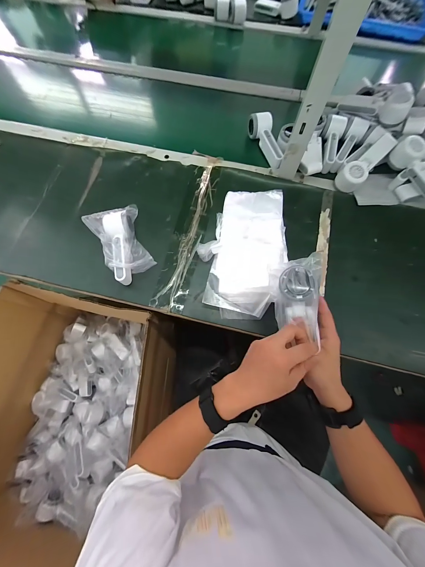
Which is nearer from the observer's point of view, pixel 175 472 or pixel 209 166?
pixel 175 472

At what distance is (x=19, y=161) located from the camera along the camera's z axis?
23.61 inches

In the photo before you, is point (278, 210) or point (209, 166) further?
point (209, 166)

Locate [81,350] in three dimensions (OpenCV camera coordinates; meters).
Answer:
(-0.472, 0.242, 0.785)

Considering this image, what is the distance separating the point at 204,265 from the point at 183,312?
0.116 m

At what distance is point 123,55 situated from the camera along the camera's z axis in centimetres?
97.4

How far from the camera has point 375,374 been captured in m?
1.065

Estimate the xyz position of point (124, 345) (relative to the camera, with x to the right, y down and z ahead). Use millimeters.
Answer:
(-309, 217, 768)

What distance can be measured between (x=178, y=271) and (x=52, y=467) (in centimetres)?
76.1

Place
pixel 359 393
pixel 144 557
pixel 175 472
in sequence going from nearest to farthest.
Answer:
1. pixel 144 557
2. pixel 175 472
3. pixel 359 393

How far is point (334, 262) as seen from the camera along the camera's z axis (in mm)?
553

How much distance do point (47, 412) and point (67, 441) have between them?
0.123 metres

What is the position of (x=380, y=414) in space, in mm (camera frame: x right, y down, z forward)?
(795, 621, 1033)

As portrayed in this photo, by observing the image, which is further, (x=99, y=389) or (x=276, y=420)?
(x=99, y=389)

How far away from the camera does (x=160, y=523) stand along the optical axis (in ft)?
0.789

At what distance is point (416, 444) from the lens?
0.933 meters

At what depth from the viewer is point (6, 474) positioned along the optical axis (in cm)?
72.1

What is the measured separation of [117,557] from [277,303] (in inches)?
13.77

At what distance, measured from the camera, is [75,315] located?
90.0 cm

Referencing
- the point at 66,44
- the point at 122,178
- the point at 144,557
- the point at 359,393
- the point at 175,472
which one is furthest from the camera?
the point at 66,44

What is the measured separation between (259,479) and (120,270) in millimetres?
444

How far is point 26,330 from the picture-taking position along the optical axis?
69.6 cm

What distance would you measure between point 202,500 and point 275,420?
281 mm
